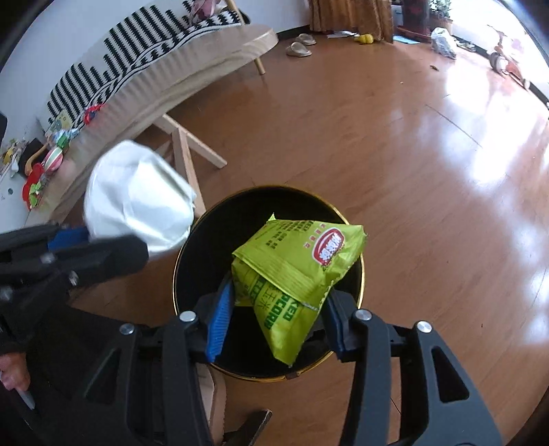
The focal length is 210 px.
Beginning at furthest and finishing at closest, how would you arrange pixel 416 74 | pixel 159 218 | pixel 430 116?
pixel 416 74
pixel 430 116
pixel 159 218

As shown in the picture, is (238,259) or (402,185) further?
(402,185)

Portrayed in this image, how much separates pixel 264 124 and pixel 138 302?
85.1 cm

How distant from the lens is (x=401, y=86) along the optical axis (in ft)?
2.440

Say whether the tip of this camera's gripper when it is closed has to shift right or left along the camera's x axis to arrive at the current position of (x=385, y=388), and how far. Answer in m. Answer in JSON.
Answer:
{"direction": "right", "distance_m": 0.030}

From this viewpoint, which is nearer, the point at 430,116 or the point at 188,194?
the point at 188,194

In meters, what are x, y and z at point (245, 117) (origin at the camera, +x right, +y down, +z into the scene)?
(-0.139, -0.500, 0.884)

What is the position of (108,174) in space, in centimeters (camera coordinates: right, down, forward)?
(-9.9, -3.0, 9.4)

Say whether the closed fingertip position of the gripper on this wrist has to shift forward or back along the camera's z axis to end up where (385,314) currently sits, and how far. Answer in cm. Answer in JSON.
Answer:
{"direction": "forward", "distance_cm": 28.5}

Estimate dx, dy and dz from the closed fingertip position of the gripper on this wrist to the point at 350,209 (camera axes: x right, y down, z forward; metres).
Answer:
(0.203, -0.078, 0.425)

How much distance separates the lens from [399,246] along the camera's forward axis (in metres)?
0.474

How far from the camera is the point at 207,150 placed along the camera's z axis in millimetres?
631

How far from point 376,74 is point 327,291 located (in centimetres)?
123.5

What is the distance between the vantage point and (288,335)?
87mm

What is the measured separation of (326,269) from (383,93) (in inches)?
40.34

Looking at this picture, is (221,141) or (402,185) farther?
(221,141)

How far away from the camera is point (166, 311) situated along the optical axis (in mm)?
547

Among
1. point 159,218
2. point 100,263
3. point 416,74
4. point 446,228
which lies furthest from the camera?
point 416,74

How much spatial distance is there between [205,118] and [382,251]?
1.049m

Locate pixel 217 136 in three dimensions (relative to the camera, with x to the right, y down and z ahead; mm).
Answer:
(-267, -402, 874)

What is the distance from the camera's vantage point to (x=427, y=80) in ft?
2.412

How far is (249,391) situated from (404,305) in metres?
0.431

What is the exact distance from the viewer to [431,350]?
0.166 ft

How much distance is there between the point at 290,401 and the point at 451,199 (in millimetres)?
712

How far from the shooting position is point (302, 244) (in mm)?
102

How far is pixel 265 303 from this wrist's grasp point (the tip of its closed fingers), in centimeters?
3.6

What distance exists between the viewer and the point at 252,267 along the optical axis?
0.101m
